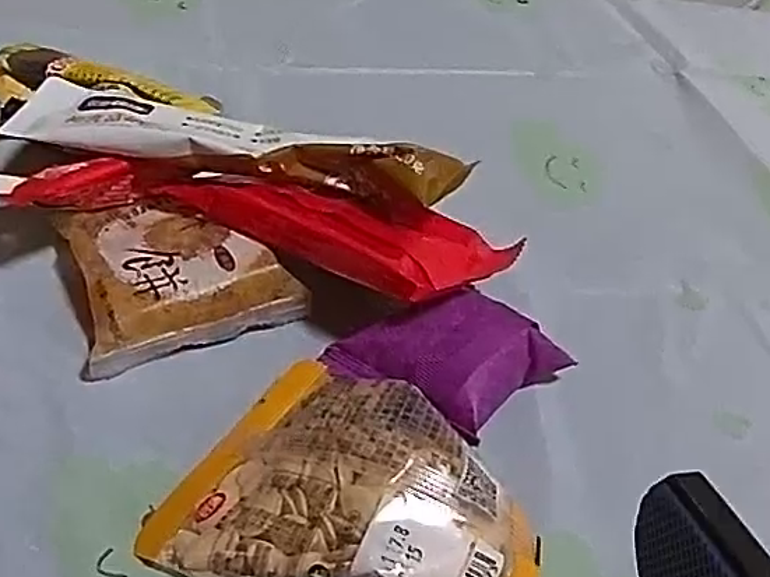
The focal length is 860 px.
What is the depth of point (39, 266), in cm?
30.6
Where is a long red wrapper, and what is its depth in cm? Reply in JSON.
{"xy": [404, 250], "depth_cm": 26.7}
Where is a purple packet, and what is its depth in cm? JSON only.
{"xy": [466, 352], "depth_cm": 24.9}
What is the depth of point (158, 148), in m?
0.301
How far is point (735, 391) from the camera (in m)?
0.270
